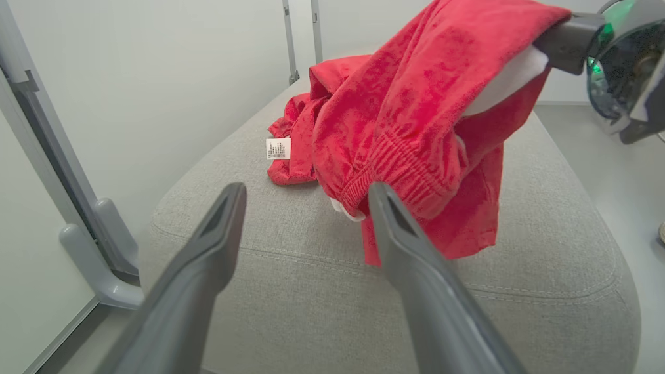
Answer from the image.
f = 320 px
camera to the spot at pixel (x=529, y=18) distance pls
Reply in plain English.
Around 142 mm.

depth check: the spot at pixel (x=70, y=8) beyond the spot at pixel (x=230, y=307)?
Yes.

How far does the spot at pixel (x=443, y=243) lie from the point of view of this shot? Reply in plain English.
About 241 mm from the camera.

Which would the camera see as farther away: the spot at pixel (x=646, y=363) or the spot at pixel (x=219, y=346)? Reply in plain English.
Farther: the spot at pixel (x=646, y=363)

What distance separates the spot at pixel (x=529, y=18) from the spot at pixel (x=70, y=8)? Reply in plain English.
I'd say 689 mm.

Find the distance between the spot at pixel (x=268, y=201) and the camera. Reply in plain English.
Around 368 mm.

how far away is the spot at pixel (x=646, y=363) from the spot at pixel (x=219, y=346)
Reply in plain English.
About 646 mm, straight-line.

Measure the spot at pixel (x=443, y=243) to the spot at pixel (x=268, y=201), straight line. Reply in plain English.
202 mm or so.

